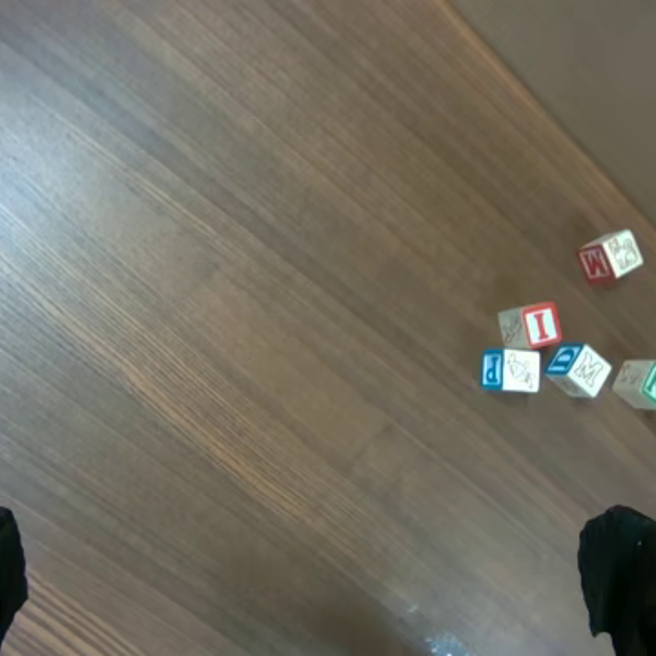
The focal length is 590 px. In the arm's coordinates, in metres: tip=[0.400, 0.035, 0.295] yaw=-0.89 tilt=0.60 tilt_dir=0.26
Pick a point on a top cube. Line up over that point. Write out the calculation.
Top cube: at (609, 256)
Spot straight below the gripper: (186, 417)
Error right in the image ≈ 0.317 m
Error up in the image ≈ 0.126 m
Image right, in the arm's axes = (cos(yaw), sin(yaw)) = (cos(-0.89), sin(-0.89)) = (0.629, -0.777)
Image up, in the arm's axes = (-sin(yaw), cos(yaw)) = (0.777, 0.629)
Move = error right × image right + error up × image up = 0.317 × (0.629, -0.777) + 0.126 × (0.777, 0.629) = (0.297, -0.167) m
Target = tip + move = (0.400, 0.035) + (0.297, -0.167) = (0.697, -0.132) m
Distance to move = √(0.297² + (-0.167)²) = 0.341 m
Lined up to begin with (within 0.02 m)? 0.341 ≥ 0.02, so no
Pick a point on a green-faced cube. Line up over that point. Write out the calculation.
Green-faced cube: at (645, 385)
Spot straight below the gripper: (186, 417)
Error right in the image ≈ 0.349 m
Error up in the image ≈ 0.025 m
Image right, in the arm's axes = (cos(yaw), sin(yaw)) = (cos(-0.89), sin(-0.89)) = (0.629, -0.777)
Image up, in the arm's axes = (-sin(yaw), cos(yaw)) = (0.777, 0.629)
Move = error right × image right + error up × image up = 0.349 × (0.629, -0.777) + 0.025 × (0.777, 0.629) = (0.239, -0.255) m
Target = tip + move = (0.400, 0.035) + (0.239, -0.255) = (0.639, -0.220) m
Distance to move = √(0.239² + (-0.255)²) = 0.349 m
Lined up to begin with (within 0.02 m)? 0.349 ≥ 0.02, so no
